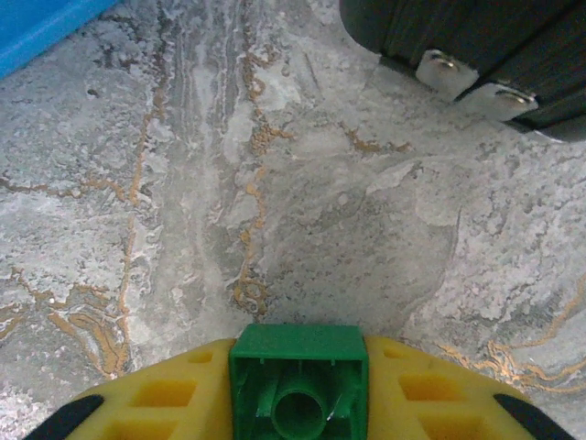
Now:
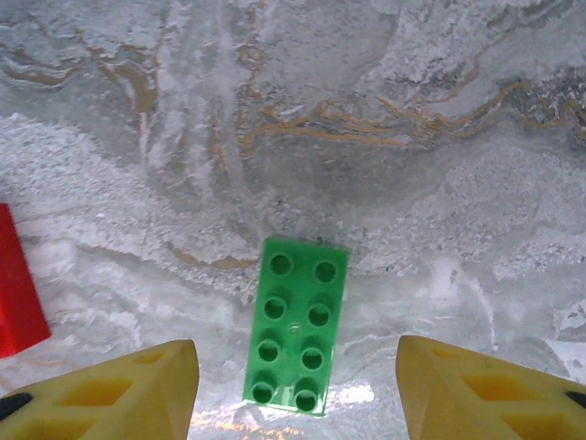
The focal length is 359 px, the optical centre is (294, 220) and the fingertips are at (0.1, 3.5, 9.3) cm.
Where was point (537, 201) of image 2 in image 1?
out of view
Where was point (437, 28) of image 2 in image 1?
[517, 242]
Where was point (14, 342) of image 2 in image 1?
out of view
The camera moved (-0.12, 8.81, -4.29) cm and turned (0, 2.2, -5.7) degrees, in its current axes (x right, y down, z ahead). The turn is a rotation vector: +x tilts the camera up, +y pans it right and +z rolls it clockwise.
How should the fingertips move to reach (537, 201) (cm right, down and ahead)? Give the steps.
Same point in image 1: out of view, so can't triangulate
Depth by eye ~ 14.2 cm
Right of the camera = (x - centre x) * depth / focal length = (537 - 294) * 14.2 / 359 = 9.6 cm
Down from the camera = (y - centre y) * depth / focal length = (201 - 220) * 14.2 / 359 = -0.8 cm
Offset = (right, down, depth) - fingertips = (9.6, -0.8, 14.2) - (0.1, 3.5, 9.3) = (9.5, -4.3, 4.9) cm
Between the fingers? no
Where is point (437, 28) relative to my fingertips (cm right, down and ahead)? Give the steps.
Same point in image 1: (517, 242)
Lens distortion: small
Corrected for the turn = (517, 242) rotated by (0, -2.2, 5.7) degrees = (495, 262)
Shift in y = 262 - 28 = 234 px
Pixels from centre = 262 - 220 = 42 px
Depth = (focal length * move down - pixels from centre * move ahead) / shift = (359 * 8.81 - 42 * (-4.29)) / 234 = (3162.79 - (-180.18)) / 234 = 3342.97 / 234 = 14.3 cm
Right of the camera = (x - centre x) * depth / focal length = (437 - 294) * 14.3 / 359 = 5.7 cm
Down from the camera = (y - centre y) * depth / focal length = (28 - 220) * 14.3 / 359 = -7.6 cm
Offset = (right, down, depth) - fingertips = (5.7, -7.6, 14.3) - (0.1, 3.5, 9.3) = (5.6, -11.1, 5.0) cm
Between the fingers? no
